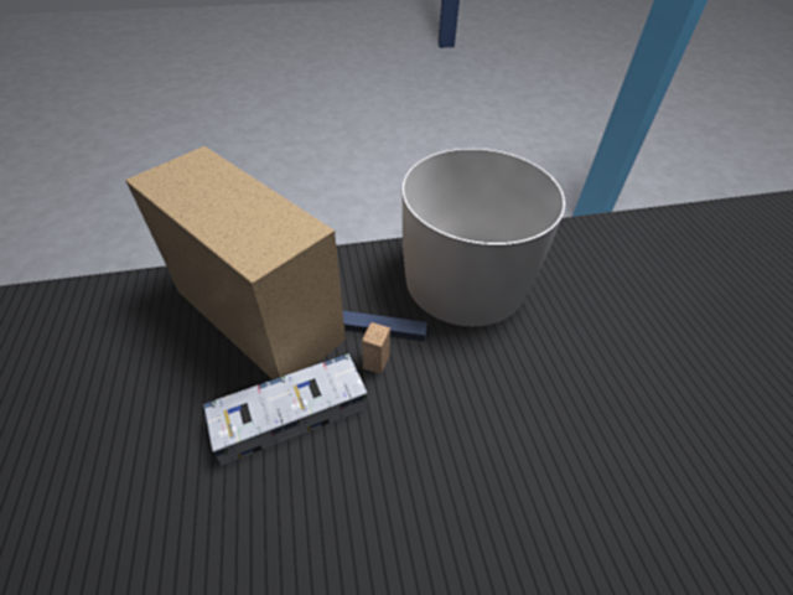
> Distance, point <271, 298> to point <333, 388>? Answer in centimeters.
approximately 12 centimetres
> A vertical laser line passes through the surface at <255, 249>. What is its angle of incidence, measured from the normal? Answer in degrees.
approximately 0 degrees
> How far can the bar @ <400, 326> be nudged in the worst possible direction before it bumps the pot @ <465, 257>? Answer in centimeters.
approximately 2 centimetres
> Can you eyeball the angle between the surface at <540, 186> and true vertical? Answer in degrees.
approximately 1 degree
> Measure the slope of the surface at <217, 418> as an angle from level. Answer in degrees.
approximately 0 degrees
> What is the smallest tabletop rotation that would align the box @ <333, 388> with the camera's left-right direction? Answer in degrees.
approximately 25 degrees
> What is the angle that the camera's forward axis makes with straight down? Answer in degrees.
approximately 42 degrees
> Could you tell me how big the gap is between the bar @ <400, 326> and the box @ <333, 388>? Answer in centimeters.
approximately 6 centimetres
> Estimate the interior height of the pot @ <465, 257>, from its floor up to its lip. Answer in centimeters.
approximately 14 centimetres
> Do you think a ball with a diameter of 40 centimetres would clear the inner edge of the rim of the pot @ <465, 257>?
no
